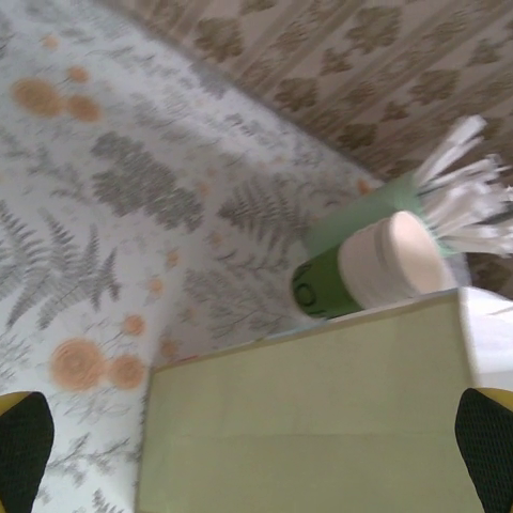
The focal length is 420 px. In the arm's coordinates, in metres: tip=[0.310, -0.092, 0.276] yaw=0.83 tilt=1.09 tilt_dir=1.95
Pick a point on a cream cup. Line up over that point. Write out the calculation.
Cream cup: pixel (394, 260)
Where the gripper would land: (2, 449)
Offset right in the picture ≈ 0.250 m
Offset up in the picture ≈ 0.154 m
Picture right, in the arm's axes = (cos(yaw), sin(yaw)) = (cos(0.83), sin(0.83)) = (0.675, 0.738)
Picture up, in the arm's axes = (-sin(yaw), cos(yaw)) = (-0.738, 0.675)
Move = offset right × picture right + offset up × picture up = 0.250 × (0.675, 0.738) + 0.154 × (-0.738, 0.675) = (0.055, 0.288) m
Target = tip + move = (0.310, -0.092) + (0.055, 0.288) = (0.365, 0.196) m
Length of the move = √(0.055² + 0.288²) = 0.293 m
Lined up to begin with (within 0.02 m)? 0.293 ≥ 0.02, so no
